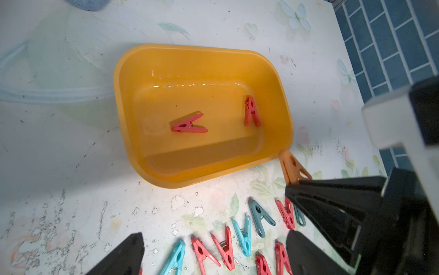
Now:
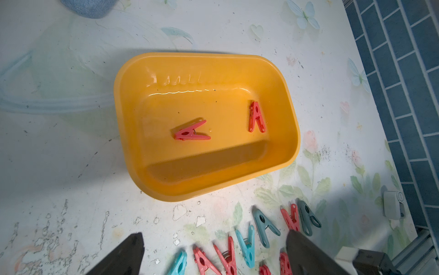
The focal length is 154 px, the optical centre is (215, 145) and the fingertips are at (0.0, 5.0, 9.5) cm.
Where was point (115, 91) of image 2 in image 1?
[114, 82]
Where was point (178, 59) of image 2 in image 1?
[175, 51]
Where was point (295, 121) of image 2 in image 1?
[289, 115]
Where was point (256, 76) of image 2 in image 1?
[251, 72]
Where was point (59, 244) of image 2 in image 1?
[57, 234]
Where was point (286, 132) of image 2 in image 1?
[280, 126]
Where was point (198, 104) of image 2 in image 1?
[195, 98]
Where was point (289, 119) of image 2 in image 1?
[283, 112]
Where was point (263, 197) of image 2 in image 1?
[259, 189]
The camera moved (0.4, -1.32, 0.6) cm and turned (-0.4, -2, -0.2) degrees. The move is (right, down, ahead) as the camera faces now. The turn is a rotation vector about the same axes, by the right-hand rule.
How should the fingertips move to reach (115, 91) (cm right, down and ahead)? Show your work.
Same point in image 1: (114, 82)
Lens distortion: small
Corrected for the turn = (114, 82) rotated by (0.4, 2, 0.2) degrees = (121, 82)
Disparity in y = 82 - 91 = -9 px, too small to triangulate
Depth: about 16.1 cm
Right of the camera: about -10.4 cm
Down from the camera: about -5.3 cm
Offset = (right, down, depth) - fingertips = (-10.4, -5.3, 16.1) - (0.0, 5.0, 9.5) = (-10.4, -10.3, 6.6) cm
Would the fingertips close on that exact spot? no
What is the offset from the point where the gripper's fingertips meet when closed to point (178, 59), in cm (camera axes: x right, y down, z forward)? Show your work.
Same point in image 1: (175, 51)
Lens distortion: small
Corrected for the turn = (175, 51) rotated by (0.4, 2, 0.2) degrees = (181, 50)
Disparity in y = 50 - 59 = -9 px, too small to triangulate
Depth: about 19.7 cm
Right of the camera: about -4.8 cm
Down from the camera: about -10.4 cm
Offset = (right, down, depth) - fingertips = (-4.8, -10.4, 19.7) - (0.0, 5.0, 9.5) = (-4.8, -15.4, 10.2) cm
Would the fingertips close on that exact spot? no
